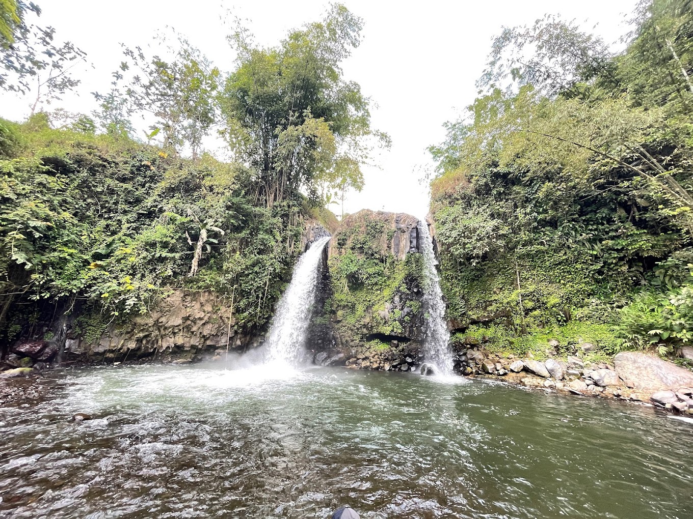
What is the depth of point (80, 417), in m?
4.213
